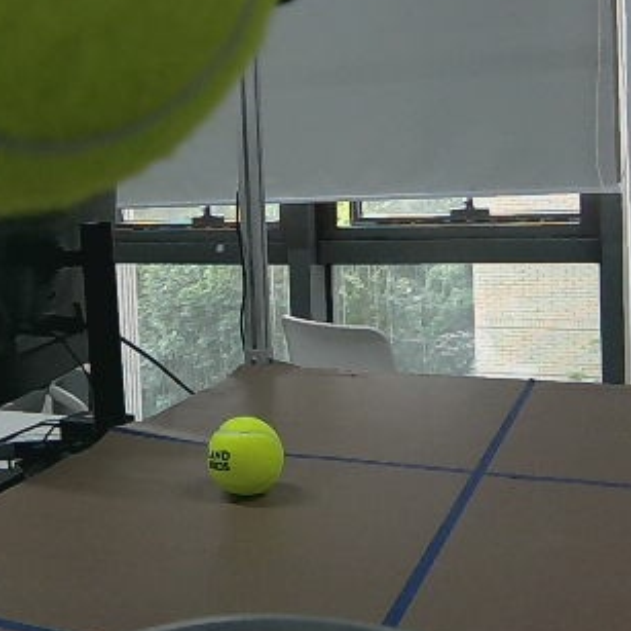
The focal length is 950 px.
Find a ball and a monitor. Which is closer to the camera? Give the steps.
Ball: pixel (247, 455), depth ≈ 83.5 cm
Monitor: pixel (15, 294), depth ≈ 111.9 cm
Depths: 83.5 < 111.9
Closer: ball
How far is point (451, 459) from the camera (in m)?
0.93
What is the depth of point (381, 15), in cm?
250.4
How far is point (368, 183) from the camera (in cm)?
255.0
